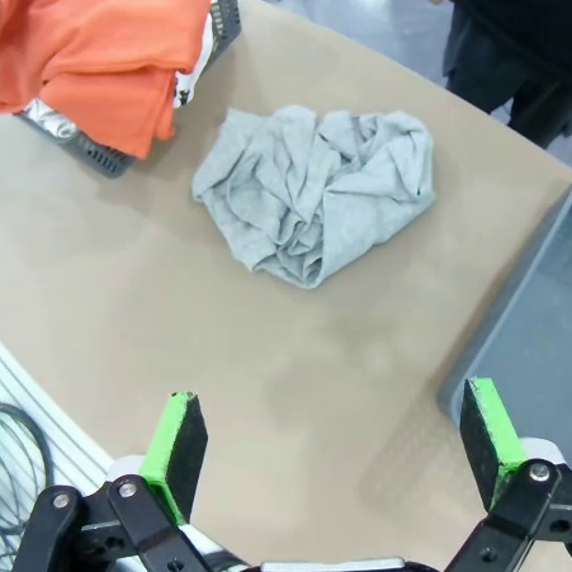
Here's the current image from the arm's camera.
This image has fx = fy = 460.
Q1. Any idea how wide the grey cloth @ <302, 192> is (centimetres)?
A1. About 26.7 cm.

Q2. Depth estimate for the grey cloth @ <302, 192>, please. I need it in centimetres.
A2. About 46.8 cm.

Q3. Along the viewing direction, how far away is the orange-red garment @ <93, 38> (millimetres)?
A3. About 343 mm.

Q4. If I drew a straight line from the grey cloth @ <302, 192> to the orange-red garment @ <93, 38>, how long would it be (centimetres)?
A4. About 26.5 cm.

